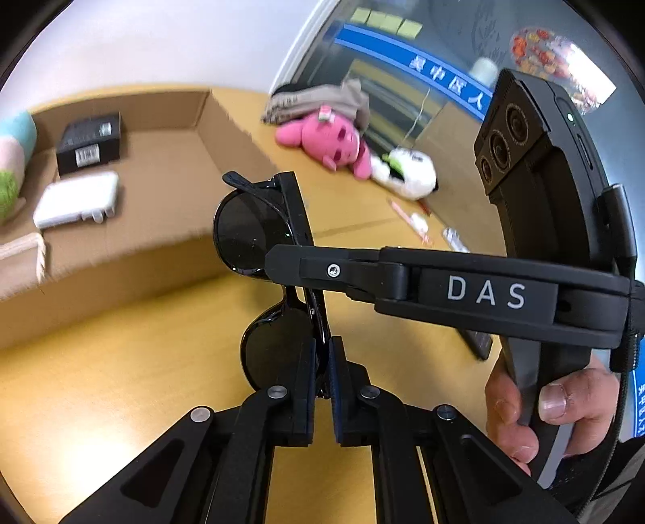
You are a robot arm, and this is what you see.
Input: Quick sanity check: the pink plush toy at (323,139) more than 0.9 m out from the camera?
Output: no
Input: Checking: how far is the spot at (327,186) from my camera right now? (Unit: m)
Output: 0.458 m
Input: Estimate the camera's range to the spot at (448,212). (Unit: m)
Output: 0.678 m
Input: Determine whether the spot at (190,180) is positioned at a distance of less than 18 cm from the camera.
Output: no
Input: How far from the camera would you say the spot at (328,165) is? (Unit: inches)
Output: 19.5 in
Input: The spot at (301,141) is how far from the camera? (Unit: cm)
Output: 49.7 cm
